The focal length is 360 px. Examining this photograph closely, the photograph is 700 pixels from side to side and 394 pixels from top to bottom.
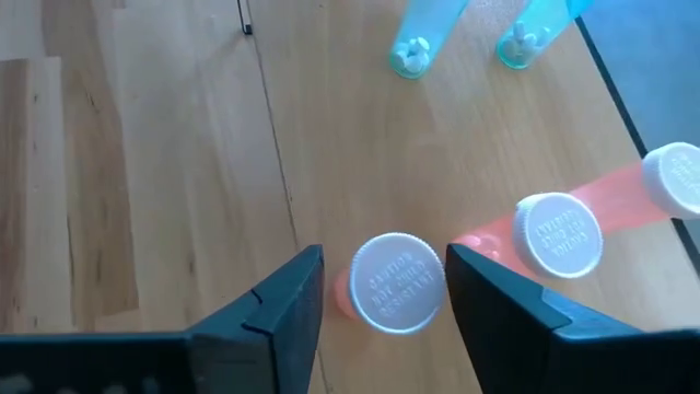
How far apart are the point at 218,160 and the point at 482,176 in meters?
0.224

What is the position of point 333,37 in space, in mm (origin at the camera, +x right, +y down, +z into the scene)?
(-13, -83, 185)

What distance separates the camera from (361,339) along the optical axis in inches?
5.71

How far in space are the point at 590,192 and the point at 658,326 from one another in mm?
88

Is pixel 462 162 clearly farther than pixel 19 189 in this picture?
No

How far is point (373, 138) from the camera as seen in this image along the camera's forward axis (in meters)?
0.173

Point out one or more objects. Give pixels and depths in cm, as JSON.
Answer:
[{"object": "shelf", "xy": [164, 164], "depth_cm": 29.6}]

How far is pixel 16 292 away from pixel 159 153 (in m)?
0.138

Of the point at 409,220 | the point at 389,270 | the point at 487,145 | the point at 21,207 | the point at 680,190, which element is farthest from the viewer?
the point at 21,207

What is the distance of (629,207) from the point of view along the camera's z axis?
0.439 feet

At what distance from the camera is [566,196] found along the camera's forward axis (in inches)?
4.17

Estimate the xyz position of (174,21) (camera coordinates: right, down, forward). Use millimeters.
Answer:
(-174, -167, 334)

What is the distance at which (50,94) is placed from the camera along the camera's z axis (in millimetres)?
294

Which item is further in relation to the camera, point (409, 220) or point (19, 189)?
point (19, 189)

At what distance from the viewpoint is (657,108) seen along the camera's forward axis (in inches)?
60.11

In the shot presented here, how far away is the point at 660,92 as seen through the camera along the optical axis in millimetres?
1558

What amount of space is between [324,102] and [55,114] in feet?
0.862

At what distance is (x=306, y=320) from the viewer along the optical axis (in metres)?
0.080
